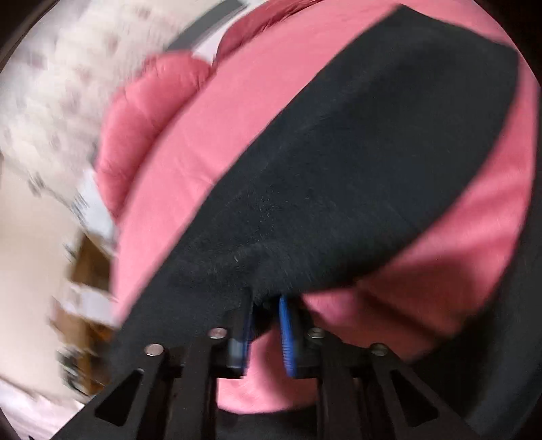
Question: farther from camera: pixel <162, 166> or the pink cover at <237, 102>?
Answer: Pixel <162, 166>

